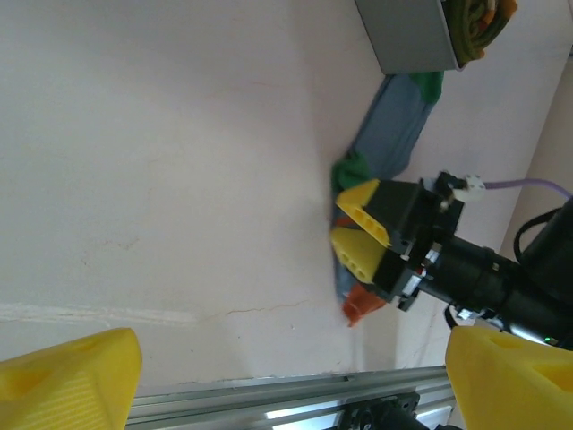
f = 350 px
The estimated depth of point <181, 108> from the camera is 23.9 cm.
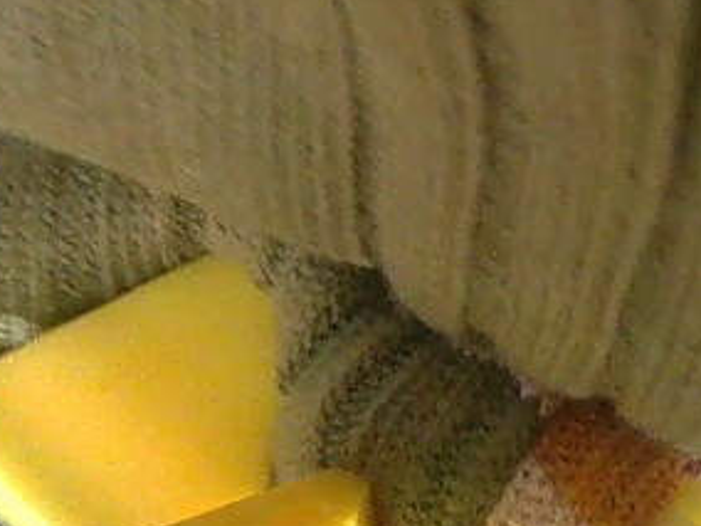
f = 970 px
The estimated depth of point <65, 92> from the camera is 9.0 cm.
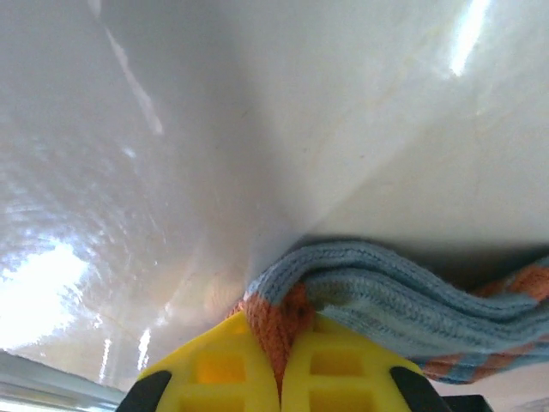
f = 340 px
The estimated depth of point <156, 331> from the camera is 11.7 cm.
